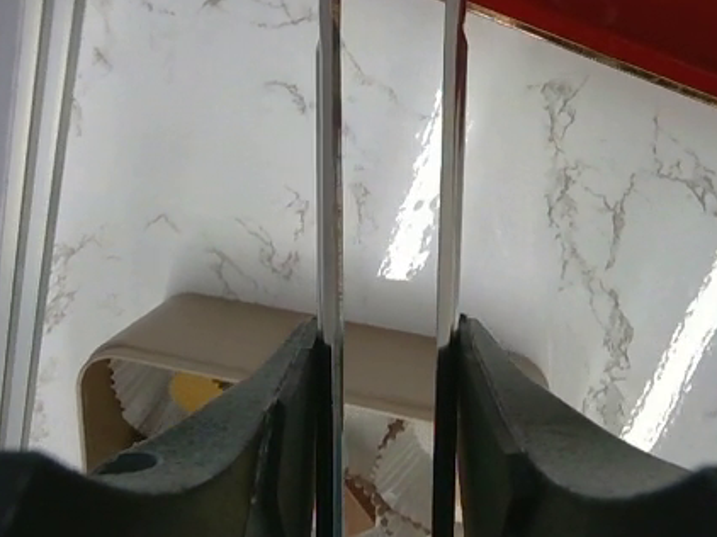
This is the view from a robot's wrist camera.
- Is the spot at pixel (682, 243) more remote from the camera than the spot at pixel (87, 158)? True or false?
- false
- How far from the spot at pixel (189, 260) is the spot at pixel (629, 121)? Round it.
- around 8 inches
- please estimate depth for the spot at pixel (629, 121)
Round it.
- around 9 inches
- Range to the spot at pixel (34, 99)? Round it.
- around 12 inches
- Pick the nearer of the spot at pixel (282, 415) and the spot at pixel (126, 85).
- the spot at pixel (282, 415)
